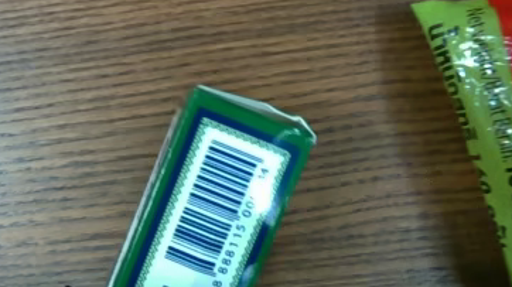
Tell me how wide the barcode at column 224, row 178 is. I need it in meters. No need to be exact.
~0.01 metres.
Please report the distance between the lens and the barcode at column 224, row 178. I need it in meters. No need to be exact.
~0.09 metres.
